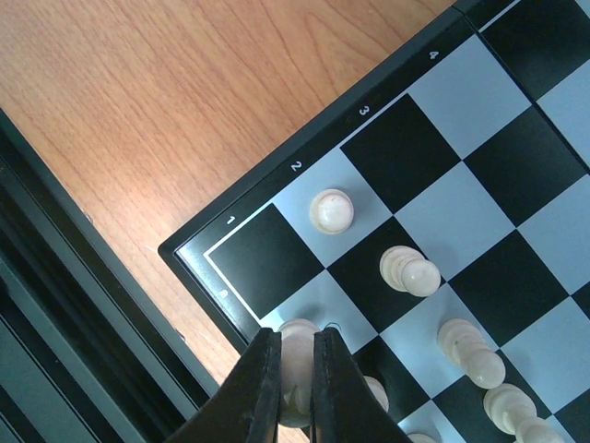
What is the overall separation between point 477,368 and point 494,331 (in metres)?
0.031

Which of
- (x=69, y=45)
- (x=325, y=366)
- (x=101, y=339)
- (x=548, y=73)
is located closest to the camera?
(x=325, y=366)

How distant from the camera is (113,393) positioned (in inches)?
6.41

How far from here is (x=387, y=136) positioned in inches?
5.16

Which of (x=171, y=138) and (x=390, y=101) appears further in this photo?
(x=171, y=138)

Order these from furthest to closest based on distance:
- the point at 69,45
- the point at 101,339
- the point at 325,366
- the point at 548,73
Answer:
1. the point at 101,339
2. the point at 69,45
3. the point at 548,73
4. the point at 325,366

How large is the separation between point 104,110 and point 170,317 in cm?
9.2

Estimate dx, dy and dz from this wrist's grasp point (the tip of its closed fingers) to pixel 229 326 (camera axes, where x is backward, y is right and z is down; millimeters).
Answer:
(-42, -26, 6)

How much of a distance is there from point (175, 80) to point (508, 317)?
0.525ft

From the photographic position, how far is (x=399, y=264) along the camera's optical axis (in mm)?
118

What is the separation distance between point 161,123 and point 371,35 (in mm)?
94

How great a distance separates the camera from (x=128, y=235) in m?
0.154

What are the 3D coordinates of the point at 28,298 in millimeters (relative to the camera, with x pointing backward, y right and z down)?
(-161, -121, 35)

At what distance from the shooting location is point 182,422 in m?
0.179

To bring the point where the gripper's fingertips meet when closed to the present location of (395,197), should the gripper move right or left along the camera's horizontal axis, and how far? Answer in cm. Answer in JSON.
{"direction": "right", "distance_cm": 3.6}

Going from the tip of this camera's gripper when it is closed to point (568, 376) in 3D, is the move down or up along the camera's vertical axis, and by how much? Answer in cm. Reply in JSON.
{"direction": "down", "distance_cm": 2.3}

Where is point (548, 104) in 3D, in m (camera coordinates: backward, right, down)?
(-0.128, 0.091, -0.042)

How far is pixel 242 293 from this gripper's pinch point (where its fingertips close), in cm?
4.6

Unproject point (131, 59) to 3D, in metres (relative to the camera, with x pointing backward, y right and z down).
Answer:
(-0.150, -0.069, -0.068)

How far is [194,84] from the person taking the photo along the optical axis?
0.490 ft

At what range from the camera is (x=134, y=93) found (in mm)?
151

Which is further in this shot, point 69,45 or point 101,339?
point 101,339

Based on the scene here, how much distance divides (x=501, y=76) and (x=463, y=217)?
52 millimetres

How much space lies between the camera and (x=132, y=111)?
151 mm

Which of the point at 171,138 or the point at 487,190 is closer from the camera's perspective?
the point at 487,190

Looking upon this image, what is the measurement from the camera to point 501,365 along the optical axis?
10.6cm

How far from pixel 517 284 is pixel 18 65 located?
219 millimetres
